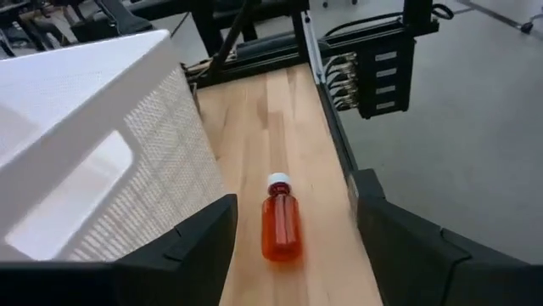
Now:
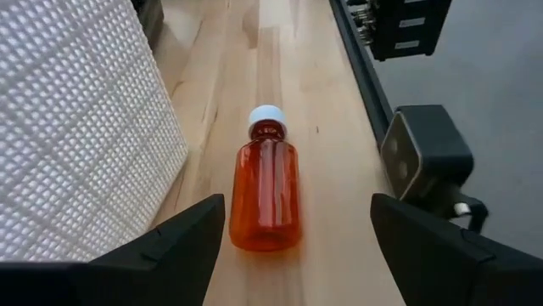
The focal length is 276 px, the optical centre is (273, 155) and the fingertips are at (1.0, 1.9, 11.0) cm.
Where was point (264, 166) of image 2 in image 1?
[278, 210]
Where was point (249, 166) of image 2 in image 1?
[269, 211]
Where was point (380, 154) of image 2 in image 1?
[348, 199]
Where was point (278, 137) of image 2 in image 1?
[286, 192]
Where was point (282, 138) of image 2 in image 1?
[288, 193]
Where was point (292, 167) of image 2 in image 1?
[294, 209]
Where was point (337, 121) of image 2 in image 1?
[324, 179]
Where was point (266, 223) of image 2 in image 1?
[282, 243]
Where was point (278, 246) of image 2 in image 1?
[290, 257]
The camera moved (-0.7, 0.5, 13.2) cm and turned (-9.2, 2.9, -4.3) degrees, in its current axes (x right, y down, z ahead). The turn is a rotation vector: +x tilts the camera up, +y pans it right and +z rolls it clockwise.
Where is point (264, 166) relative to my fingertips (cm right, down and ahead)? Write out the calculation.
Match in image 1: (278, 210)
Lens distortion: small
Without the rotation = (278, 210) rotated by (9.2, -2.9, 4.3) degrees = (262, 165)
Disparity in x = 262 − 264 = -2 px, too small to triangulate
Depth by eye ≈ 17.3 cm
Right of the camera = (x − centre x) × depth ÷ focal length = (264 − 273) × 17.3 ÷ 276 = -0.6 cm
Down from the camera = (y − centre y) × depth ÷ focal length = (166 − 155) × 17.3 ÷ 276 = 0.7 cm
From the fingertips = (right, down, depth) − fingertips = (-0.6, 0.7, 17.3) − (1.0, 1.9, 11.0) = (-1.6, -1.2, 6.3) cm
Would closing now pinch that exact spot? no
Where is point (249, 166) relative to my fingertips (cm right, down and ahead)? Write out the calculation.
Match in image 1: (269, 211)
Lens distortion: small
Without the rotation = (269, 211) rotated by (9.2, -2.9, 4.3) degrees = (253, 165)
Disparity in x = 253 − 249 = 4 px, too small to triangulate
Depth by eye ≈ 17.5 cm
Right of the camera = (x − centre x) × depth ÷ focal length = (249 − 273) × 17.5 ÷ 276 = -1.5 cm
Down from the camera = (y − centre y) × depth ÷ focal length = (166 − 155) × 17.5 ÷ 276 = 0.7 cm
From the fingertips = (right, down, depth) − fingertips = (-1.5, 0.7, 17.5) − (1.0, 1.9, 11.0) = (-2.5, -1.2, 6.5) cm
Would closing now pinch that exact spot? no
